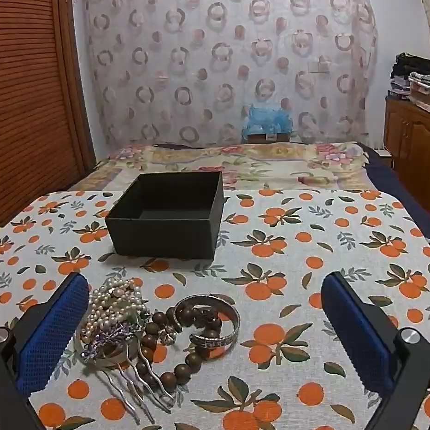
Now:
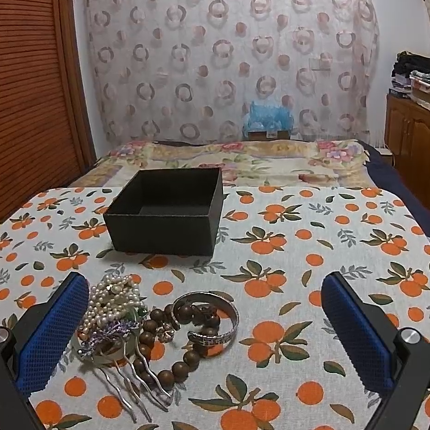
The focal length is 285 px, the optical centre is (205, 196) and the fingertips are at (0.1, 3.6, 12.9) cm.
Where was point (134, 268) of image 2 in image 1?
[136, 271]
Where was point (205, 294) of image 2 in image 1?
[206, 297]
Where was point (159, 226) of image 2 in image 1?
[161, 230]
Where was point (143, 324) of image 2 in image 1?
[145, 327]
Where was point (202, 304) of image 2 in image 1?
[204, 307]
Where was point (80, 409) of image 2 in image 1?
[83, 411]
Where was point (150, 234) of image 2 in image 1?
[151, 237]
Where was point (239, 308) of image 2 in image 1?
[240, 310]
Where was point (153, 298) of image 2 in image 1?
[155, 301]
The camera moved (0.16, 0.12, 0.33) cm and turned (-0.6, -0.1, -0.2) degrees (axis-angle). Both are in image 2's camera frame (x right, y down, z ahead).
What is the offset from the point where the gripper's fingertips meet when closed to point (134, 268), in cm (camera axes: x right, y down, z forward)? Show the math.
Same point in image 1: (136, 271)
Lens distortion: small
With the camera's turn undone = (136, 271) rotated by (0.6, 0.1, 0.2) degrees = (136, 268)
Parallax in x = 136 − 134 = 2 px, too small to triangulate
Estimated depth ≈ 32.1 cm
Right of the camera ≈ -8.3 cm
Down from the camera ≈ 8.4 cm
From the fingertips = (right, down, depth) − fingertips = (-8.3, 8.4, 32.1) − (0.1, 3.6, 12.9) = (-8.4, 4.8, 19.2) cm
Between the fingers? no
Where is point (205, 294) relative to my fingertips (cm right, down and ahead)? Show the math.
Same point in image 1: (206, 297)
Lens distortion: small
With the camera's turn undone = (206, 297) rotated by (0.6, 0.1, 0.2) degrees = (206, 294)
Parallax in x = 206 − 205 = 1 px, too small to triangulate
Estimated depth ≈ 26.3 cm
Right of the camera ≈ 0.0 cm
Down from the camera ≈ 9.4 cm
From the fingertips = (right, down, depth) − fingertips = (0.0, 9.4, 26.3) − (0.1, 3.6, 12.9) = (-0.1, 5.8, 13.4) cm
Between the fingers? no
